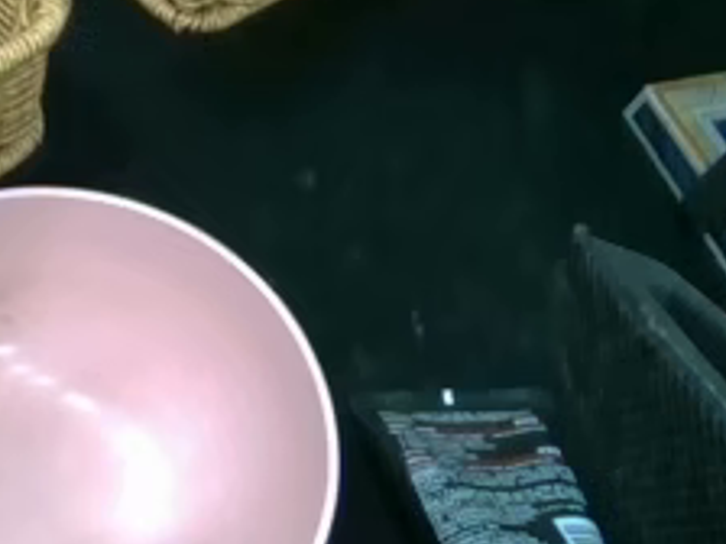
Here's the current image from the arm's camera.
1. what is distance of the spot at (416,464) to the camera
[A] 718 mm
[B] 356 mm
B
2. Which is closer to where the photo was taken from, the spot at (160,46) or the pink bowl at (53,445)?
[A] the spot at (160,46)
[B] the pink bowl at (53,445)
B
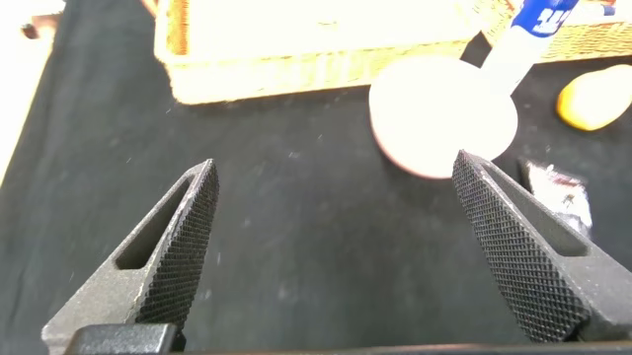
3. what is distance of the bowl at (441,112) to the camera
[A] 763 mm
[B] 387 mm
[C] 196 mm
B
4. Which is closer to where the photo was taken from, the spot at (204,175) or the spot at (270,250)?
[A] the spot at (270,250)
[B] the spot at (204,175)
B
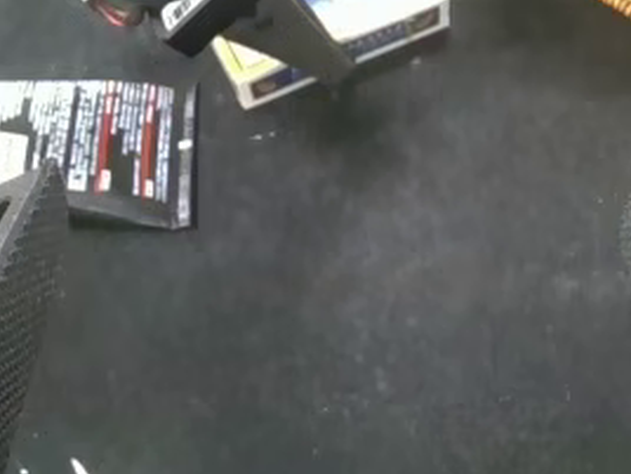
5. what is distance of the black squeeze tube at (22,149) to the camera
[A] 146 mm
[B] 284 mm
B
6. Which is closer to where the photo was taken from, the spot at (585,430) or the spot at (288,88)?
[A] the spot at (585,430)
[B] the spot at (288,88)
A
